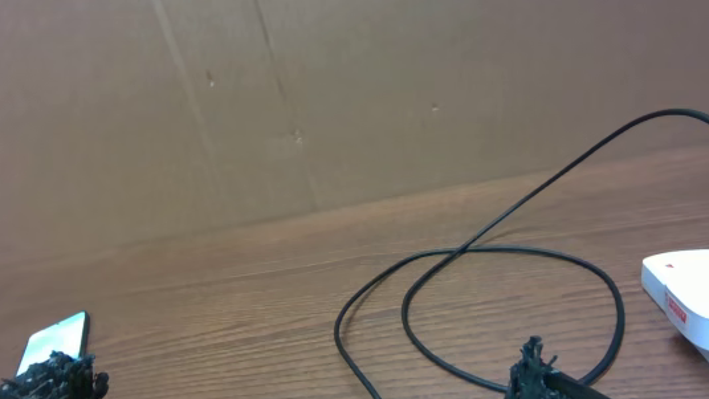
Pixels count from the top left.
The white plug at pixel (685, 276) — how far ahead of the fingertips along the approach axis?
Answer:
About 18 centimeters, forward only.
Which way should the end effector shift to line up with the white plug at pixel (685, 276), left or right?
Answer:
I'd say right.
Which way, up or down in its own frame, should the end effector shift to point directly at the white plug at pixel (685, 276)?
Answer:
Shift down.
